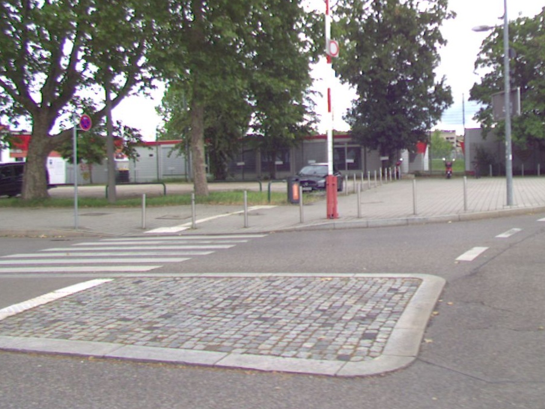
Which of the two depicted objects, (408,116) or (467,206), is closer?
(467,206)

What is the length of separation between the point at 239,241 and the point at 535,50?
3021 centimetres

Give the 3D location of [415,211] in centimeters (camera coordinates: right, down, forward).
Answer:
(448, 23, 1842)

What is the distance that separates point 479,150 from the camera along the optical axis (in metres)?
42.4

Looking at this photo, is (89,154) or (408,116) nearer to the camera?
(408,116)

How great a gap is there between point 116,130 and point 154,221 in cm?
976

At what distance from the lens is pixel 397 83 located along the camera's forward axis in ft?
138

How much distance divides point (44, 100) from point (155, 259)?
18006mm

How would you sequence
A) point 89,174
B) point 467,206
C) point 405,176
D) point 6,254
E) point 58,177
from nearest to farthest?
point 6,254 → point 467,206 → point 405,176 → point 89,174 → point 58,177

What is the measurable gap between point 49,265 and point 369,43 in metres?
35.9

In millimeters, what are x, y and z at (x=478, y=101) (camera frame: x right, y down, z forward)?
(13769, -6657, 38249)

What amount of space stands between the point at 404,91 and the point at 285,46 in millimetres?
17260

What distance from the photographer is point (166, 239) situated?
15870mm

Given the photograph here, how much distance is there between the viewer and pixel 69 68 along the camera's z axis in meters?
28.9

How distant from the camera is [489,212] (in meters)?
16.3

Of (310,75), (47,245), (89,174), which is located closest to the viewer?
(47,245)

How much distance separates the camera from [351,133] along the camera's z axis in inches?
1722

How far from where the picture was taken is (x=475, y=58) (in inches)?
1539

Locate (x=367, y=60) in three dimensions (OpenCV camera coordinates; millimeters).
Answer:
(6023, -8909, 37298)

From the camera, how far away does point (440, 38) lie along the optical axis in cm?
3953

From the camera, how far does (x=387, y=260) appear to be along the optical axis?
985 cm

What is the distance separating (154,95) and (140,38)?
252 cm

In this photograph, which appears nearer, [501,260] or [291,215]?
[501,260]
